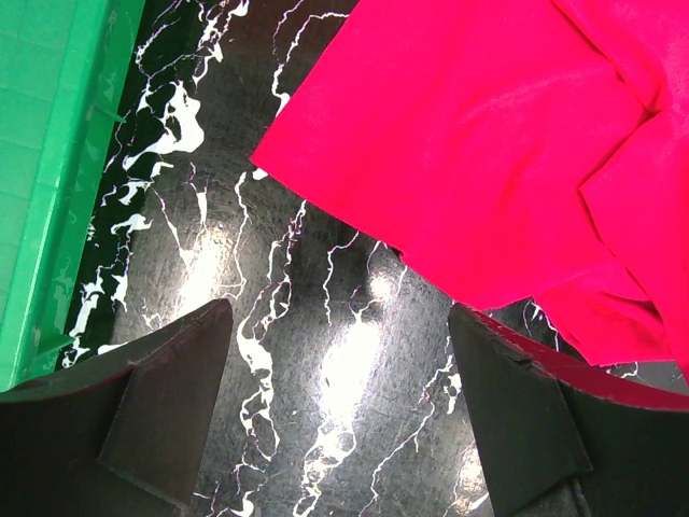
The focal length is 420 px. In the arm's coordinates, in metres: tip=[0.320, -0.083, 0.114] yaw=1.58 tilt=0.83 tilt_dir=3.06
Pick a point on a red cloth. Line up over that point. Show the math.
Red cloth: pixel (501, 139)
Going straight down, the gripper lands at: (323, 287)
Offset right in the image ~ 0.105 m
Offset up in the image ~ 0.091 m
Image right, in the arm's axes = (cos(yaw), sin(yaw)) = (cos(1.58), sin(1.58)) = (-0.009, 1.000)
Image up, in the arm's axes = (-sin(yaw), cos(yaw)) = (-1.000, -0.009)
Move = offset right * image right + offset up * image up = 0.105 * (-0.009, 1.000) + 0.091 * (-1.000, -0.009) = (-0.092, 0.104) m
New position = tip + move = (0.320, -0.083) + (-0.092, 0.104) = (0.228, 0.021) m
Distance to move = sqrt((-0.092)**2 + 0.104**2) = 0.139 m
Lined up before moving (within 0.02 m)? 0.139 >= 0.02, so no
